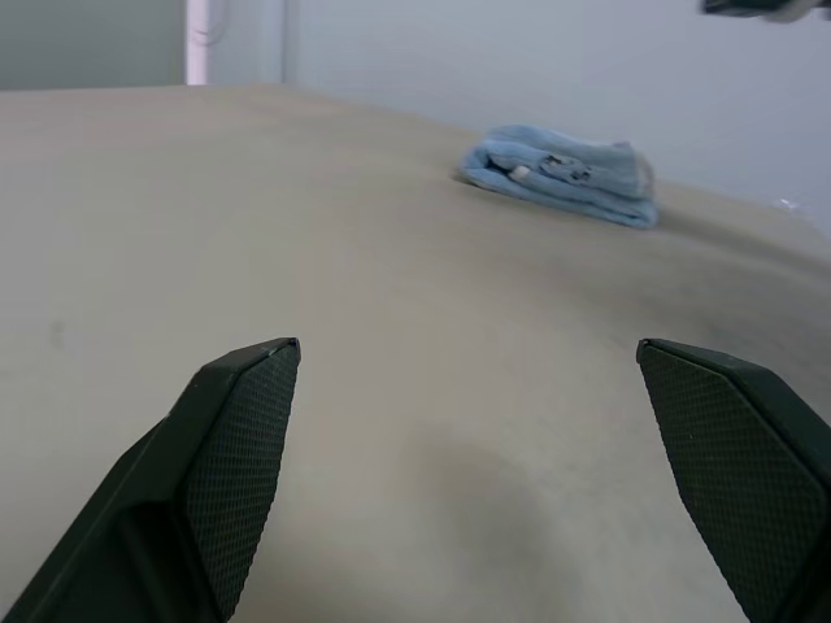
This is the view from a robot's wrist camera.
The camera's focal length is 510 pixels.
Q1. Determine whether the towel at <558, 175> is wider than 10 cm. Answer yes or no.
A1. No.

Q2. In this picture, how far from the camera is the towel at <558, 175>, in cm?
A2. 46.8 cm.

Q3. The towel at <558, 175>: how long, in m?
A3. 0.167 m.

